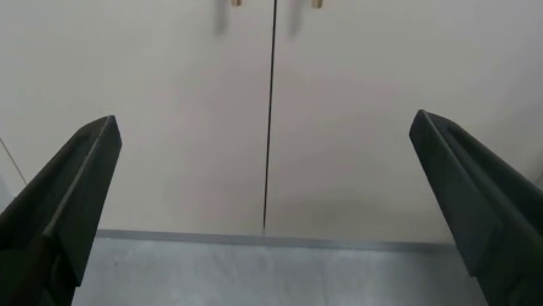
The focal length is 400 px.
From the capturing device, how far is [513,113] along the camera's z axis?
0.532 meters

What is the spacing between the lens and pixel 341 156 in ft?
1.916

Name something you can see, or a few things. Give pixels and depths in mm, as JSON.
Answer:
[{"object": "double cabinet doors", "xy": [270, 79], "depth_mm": 486}]

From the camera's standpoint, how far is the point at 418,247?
827 mm

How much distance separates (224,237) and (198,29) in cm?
47.5

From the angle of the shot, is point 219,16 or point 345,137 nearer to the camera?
point 219,16

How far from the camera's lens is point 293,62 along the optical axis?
0.471m

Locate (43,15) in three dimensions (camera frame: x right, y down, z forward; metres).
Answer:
(-0.259, -0.157, 0.418)

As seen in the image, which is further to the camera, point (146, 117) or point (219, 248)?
point (219, 248)

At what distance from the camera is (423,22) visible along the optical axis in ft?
1.439

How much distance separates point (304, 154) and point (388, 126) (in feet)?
0.401

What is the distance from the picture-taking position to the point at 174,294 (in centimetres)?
74.0

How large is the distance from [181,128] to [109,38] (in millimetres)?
154

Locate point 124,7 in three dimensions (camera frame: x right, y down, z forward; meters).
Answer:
(-0.162, -0.160, 0.415)

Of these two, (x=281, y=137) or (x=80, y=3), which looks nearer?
(x=80, y=3)

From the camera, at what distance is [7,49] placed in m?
0.446

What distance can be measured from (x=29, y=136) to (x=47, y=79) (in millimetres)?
119

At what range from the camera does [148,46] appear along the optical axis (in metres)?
0.450
